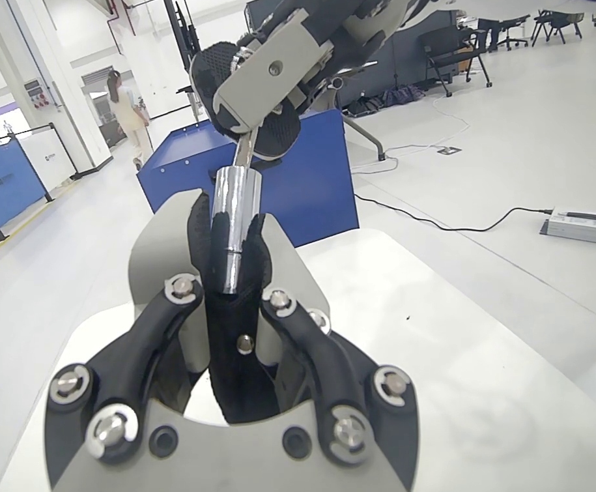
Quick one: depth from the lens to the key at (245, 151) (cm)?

about 13.2 cm

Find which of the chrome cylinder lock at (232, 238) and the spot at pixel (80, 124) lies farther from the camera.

the spot at pixel (80, 124)

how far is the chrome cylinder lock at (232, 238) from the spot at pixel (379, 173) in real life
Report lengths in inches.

about 96.1 in

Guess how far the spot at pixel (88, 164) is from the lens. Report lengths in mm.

about 5121 mm

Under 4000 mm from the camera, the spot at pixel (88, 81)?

no

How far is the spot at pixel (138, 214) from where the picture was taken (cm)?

about 279.5 cm

